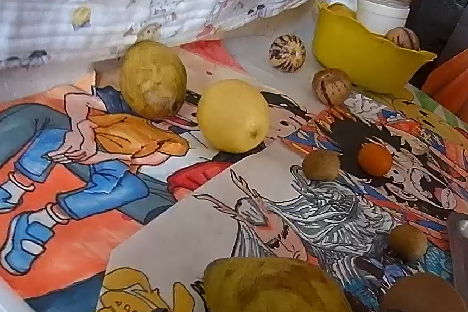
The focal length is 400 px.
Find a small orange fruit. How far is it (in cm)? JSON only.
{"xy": [375, 158], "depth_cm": 36.6}
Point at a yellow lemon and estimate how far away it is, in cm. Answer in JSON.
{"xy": [233, 115], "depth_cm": 27.7}
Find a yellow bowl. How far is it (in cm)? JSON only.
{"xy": [364, 55], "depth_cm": 54.1}
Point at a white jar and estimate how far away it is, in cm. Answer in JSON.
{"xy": [383, 9], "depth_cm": 52.2}
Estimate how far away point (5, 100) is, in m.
0.23
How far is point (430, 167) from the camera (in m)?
0.46
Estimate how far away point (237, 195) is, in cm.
25.8
